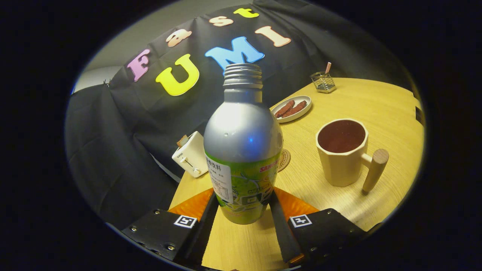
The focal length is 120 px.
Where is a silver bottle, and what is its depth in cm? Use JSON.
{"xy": [243, 136], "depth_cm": 7.3}
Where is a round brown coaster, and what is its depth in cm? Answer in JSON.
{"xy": [284, 160], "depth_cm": 28.4}
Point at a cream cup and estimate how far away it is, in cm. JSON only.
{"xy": [340, 156], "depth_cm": 10.5}
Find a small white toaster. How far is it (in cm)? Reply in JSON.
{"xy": [191, 154], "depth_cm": 42.3}
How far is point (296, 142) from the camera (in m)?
0.32
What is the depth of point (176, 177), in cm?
84.8
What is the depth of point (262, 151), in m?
0.08
